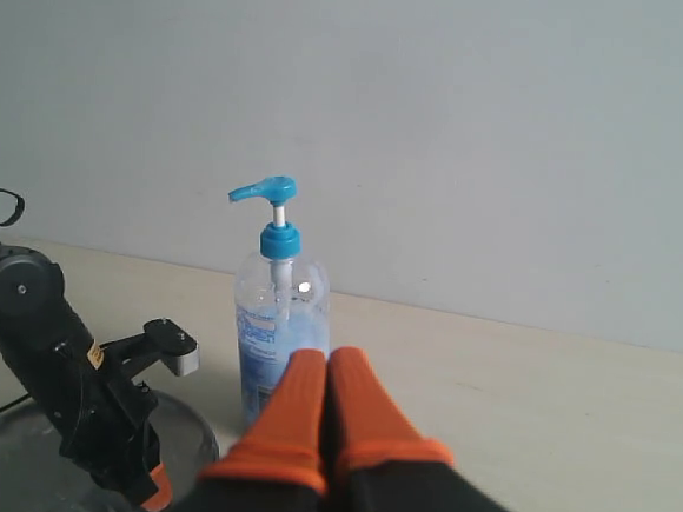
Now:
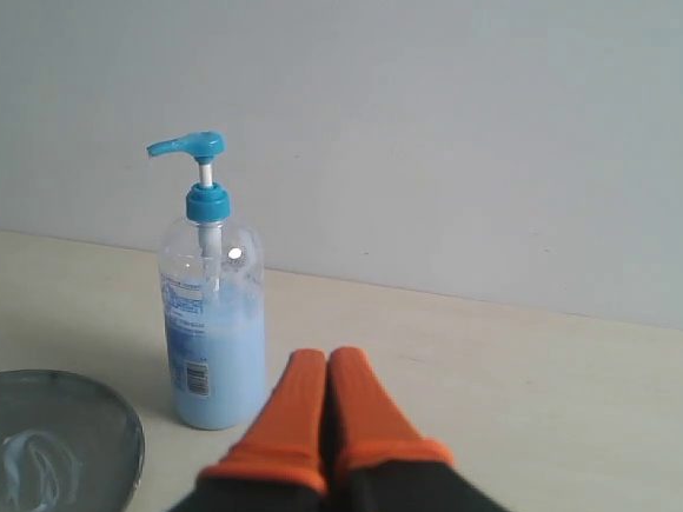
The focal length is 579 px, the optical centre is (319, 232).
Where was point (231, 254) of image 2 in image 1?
[300, 288]
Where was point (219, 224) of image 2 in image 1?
[290, 260]
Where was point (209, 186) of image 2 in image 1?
[281, 226]
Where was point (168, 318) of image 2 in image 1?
[243, 345]
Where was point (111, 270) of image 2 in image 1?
[186, 292]
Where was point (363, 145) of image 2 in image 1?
[424, 178]
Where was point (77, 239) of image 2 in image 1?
[155, 261]
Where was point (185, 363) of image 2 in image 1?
[257, 386]
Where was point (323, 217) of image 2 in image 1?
[385, 245]
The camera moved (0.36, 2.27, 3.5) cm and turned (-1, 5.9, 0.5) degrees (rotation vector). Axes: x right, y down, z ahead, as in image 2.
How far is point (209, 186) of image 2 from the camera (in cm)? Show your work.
Same point in image 1: (281, 226)
Lens distortion: small
Corrected for the turn = (281, 226) rotated by (1, -5.9, -0.5) degrees = (220, 216)
Shift in y = 216 - 186 = 30 px
Pixels from centre = 216 - 232 = -16 px
Depth = (focal length × move down - pixels from centre × move ahead) / shift = (579 × 2.27 - (-16) × 3.5) / 30 = (1314.33 - (-56)) / 30 = 1370.33 / 30 = 45.7 cm
